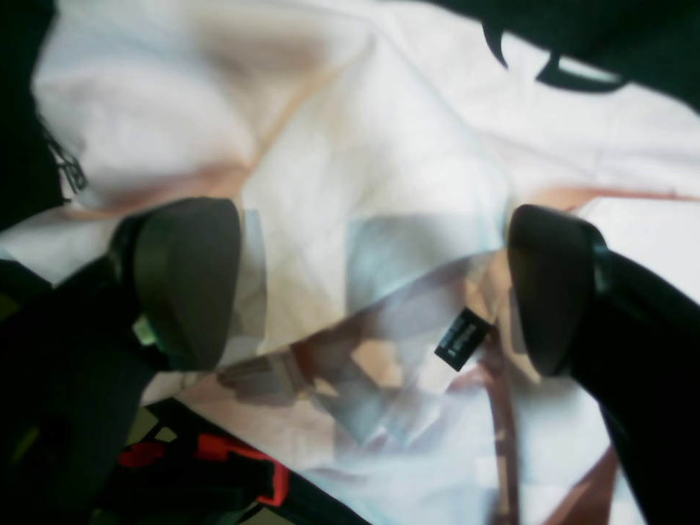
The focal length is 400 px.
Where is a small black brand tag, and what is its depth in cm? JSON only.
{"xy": [468, 330], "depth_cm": 14.8}
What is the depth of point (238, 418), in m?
0.195
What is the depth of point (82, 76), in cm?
17.7
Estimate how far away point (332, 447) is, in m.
0.183
